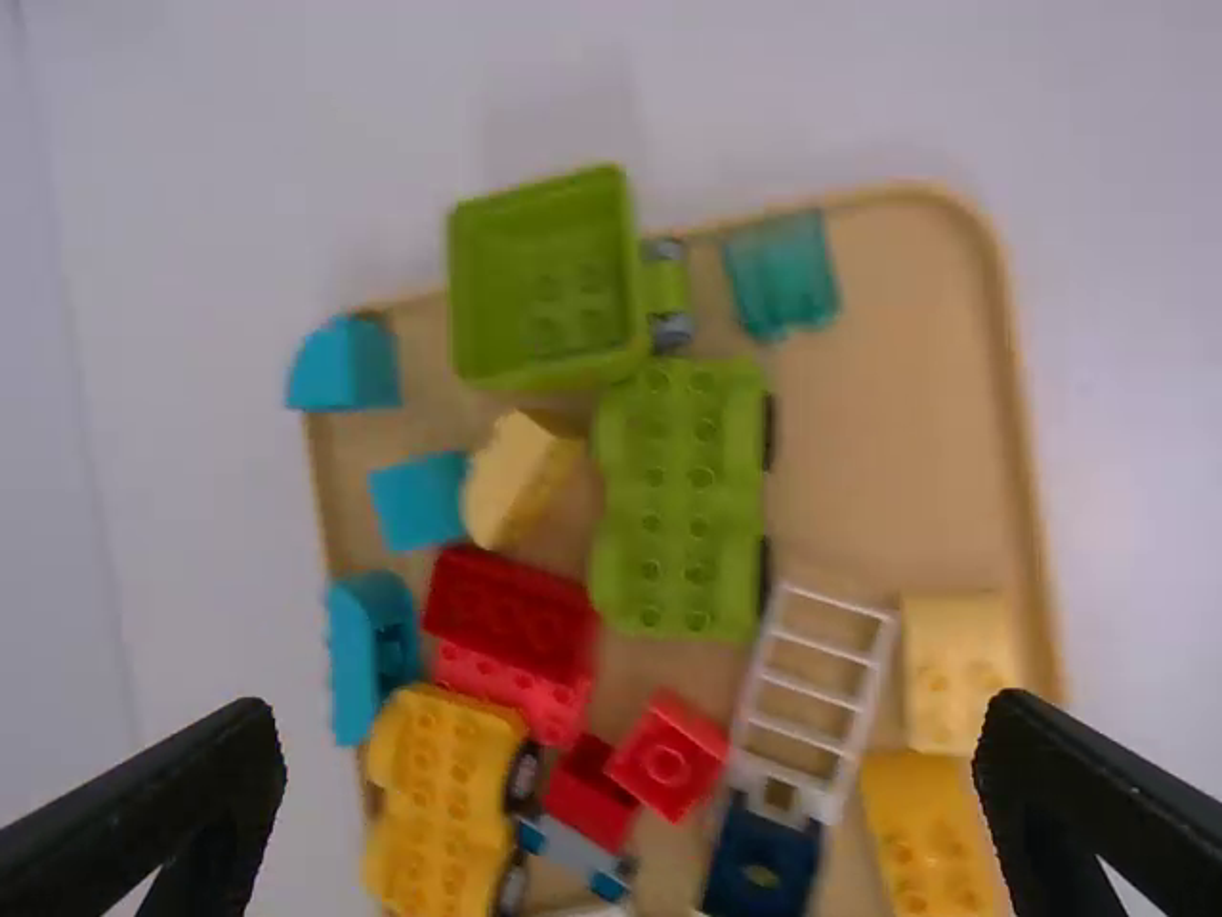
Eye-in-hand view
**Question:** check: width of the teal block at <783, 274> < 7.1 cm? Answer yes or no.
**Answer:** Yes

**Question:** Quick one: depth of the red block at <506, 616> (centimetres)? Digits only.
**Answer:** 27.2

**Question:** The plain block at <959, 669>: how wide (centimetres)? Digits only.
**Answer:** 3.6

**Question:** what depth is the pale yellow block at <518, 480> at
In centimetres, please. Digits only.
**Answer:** 25.9

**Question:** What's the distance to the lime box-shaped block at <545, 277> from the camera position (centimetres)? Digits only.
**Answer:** 25.8

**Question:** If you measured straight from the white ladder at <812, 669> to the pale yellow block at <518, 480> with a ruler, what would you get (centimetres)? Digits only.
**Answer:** 12.1

